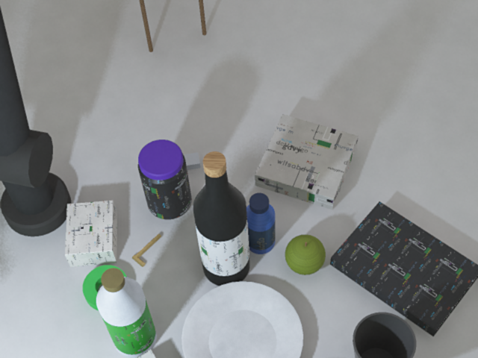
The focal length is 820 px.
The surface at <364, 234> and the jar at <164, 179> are 1.1 feet apart.
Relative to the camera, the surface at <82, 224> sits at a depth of 4.3 feet.
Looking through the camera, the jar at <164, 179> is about 4.1 feet away.
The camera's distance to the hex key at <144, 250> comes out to 4.4 feet.
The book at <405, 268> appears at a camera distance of 4.2 feet.
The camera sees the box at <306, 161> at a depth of 4.5 feet.
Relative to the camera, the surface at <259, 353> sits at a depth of 4.0 feet.
